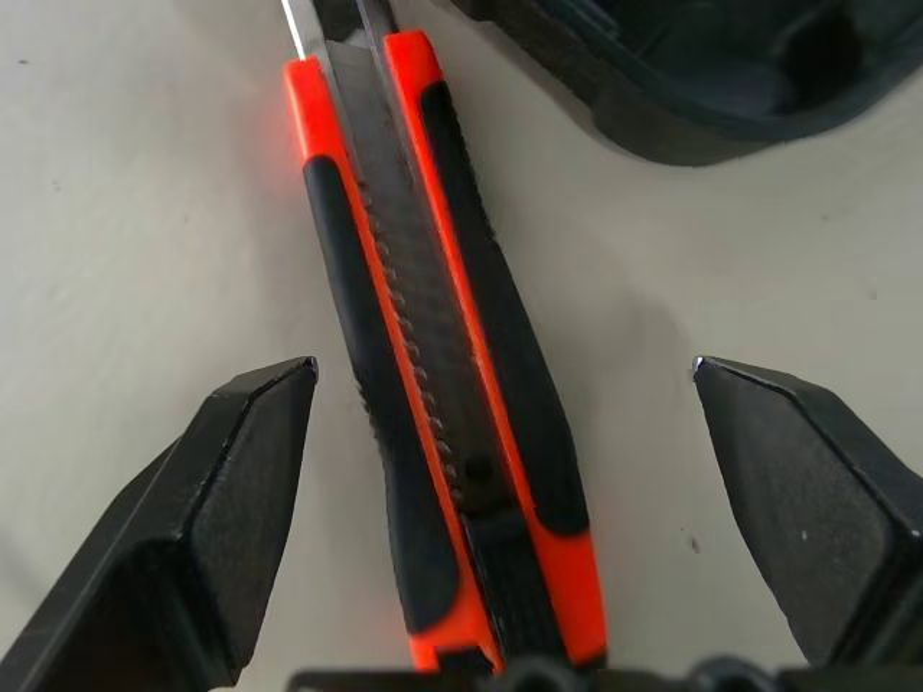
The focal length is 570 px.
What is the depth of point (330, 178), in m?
0.102
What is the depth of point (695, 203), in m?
0.113
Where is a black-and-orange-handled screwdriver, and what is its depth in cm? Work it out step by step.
Pixel: (492, 547)
Endpoints: (349, 353), (526, 313)
Size in pixels = √((526 - 349)² + (353 - 313)²) = 181 px
Real size ≈ 3.3 cm
Depth = focal length × real size / size in pixels = 570 × 3.3 / 181 = 10.4 cm
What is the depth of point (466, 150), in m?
0.104
